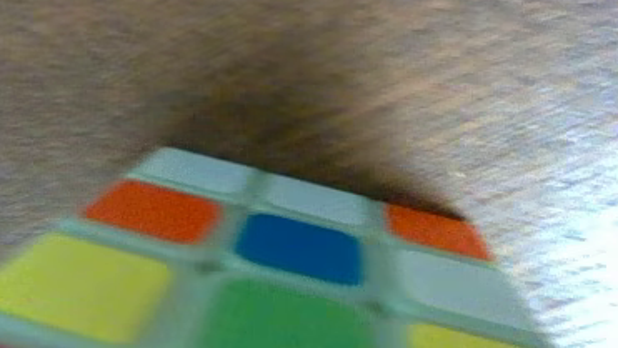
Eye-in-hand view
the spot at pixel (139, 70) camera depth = 4 inches
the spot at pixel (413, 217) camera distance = 4 inches
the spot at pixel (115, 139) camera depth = 4 inches
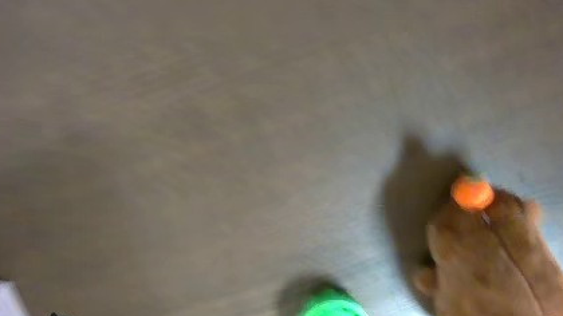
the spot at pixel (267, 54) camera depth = 12 inches
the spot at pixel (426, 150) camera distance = 12 inches
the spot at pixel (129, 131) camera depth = 12 inches
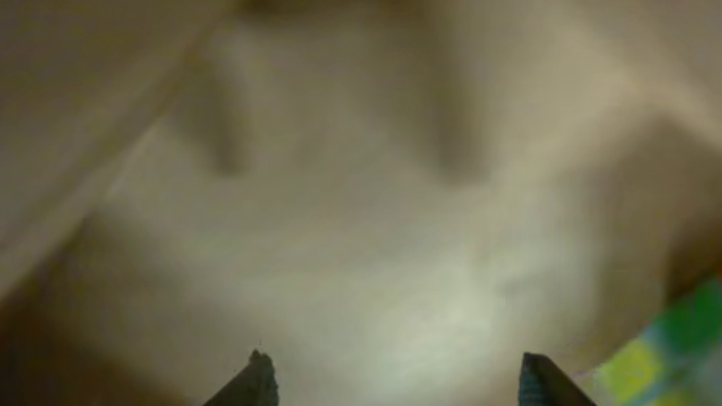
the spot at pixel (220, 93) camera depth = 5 inches
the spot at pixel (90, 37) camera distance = 5 inches
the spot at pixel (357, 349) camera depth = 6 inches
